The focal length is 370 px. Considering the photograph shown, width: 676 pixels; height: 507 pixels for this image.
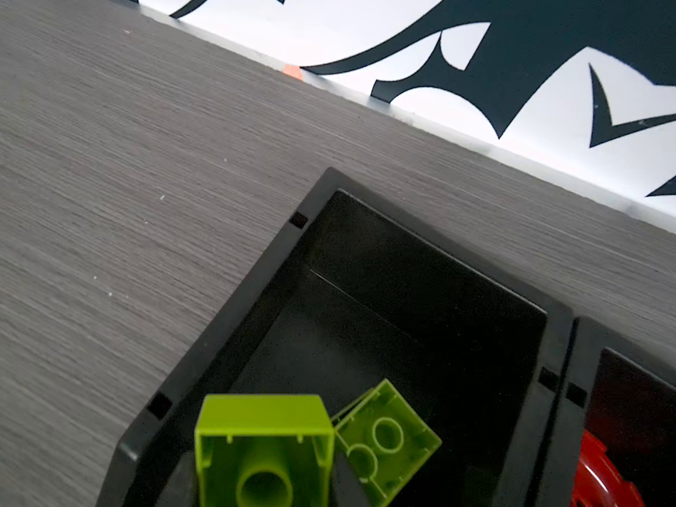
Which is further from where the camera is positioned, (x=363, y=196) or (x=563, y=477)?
(x=363, y=196)

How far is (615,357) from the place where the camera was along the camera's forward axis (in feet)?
0.56

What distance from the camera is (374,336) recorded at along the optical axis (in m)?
0.23

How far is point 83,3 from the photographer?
320mm

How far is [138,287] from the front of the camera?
21.4 centimetres

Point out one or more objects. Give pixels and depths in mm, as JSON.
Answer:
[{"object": "lime green brick", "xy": [261, 497], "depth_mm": 82}]

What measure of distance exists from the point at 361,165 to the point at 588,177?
20.9 cm

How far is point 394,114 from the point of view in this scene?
14.45 inches

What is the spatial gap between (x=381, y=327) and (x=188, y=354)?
13.7 centimetres

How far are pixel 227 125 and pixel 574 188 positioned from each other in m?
0.30

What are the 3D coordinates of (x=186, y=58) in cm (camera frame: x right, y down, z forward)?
(-13.6, -16.4, 31.6)

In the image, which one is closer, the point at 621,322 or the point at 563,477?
the point at 563,477

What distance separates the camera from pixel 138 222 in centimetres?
23.3

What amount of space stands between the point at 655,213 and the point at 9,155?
1.712 ft

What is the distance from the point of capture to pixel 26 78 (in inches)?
10.52

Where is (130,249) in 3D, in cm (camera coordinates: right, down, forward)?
(-13.6, -0.3, 22.3)

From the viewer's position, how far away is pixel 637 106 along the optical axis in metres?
0.33
